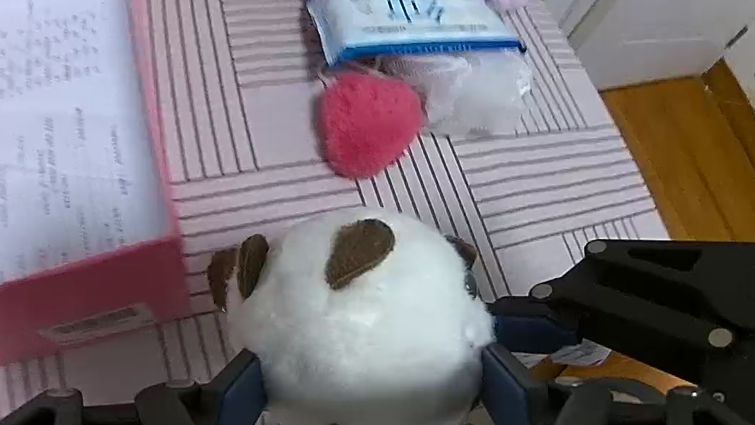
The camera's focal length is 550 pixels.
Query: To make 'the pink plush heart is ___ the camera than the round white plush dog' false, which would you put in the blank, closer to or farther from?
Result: closer to
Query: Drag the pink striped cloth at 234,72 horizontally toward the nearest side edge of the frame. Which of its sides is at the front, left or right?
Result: left
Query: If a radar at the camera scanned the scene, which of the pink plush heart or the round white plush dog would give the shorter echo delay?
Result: the round white plush dog
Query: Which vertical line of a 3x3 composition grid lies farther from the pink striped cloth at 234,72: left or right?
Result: right
